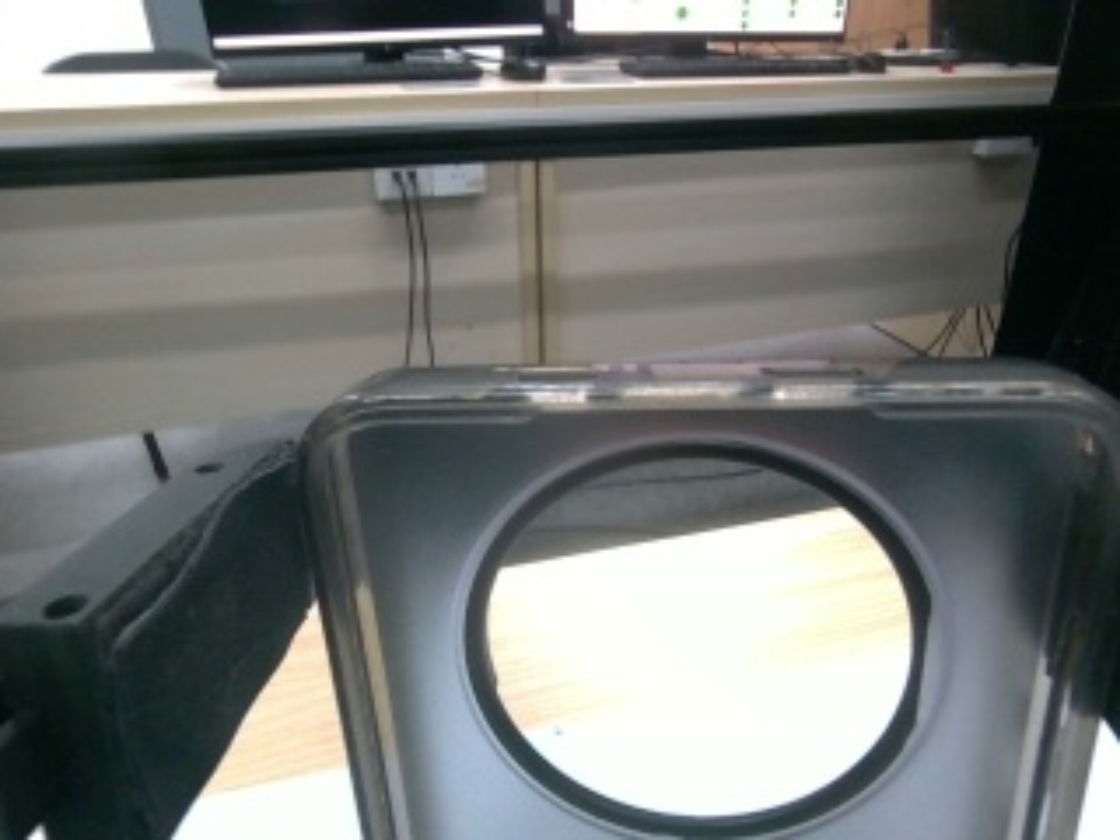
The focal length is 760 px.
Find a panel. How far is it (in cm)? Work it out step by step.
Location: (393, 579)
Endpoints: (320, 598), (1118, 598)
Span in pixels = 1118 - 320 = 798 px
Physical span ~ 8.1 cm
Distance = focal length * physical span / span in pixels = 760 * 8.1 / 798 = 7.7 cm
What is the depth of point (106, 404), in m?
1.20
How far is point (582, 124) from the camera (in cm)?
88.0
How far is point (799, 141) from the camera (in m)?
0.97
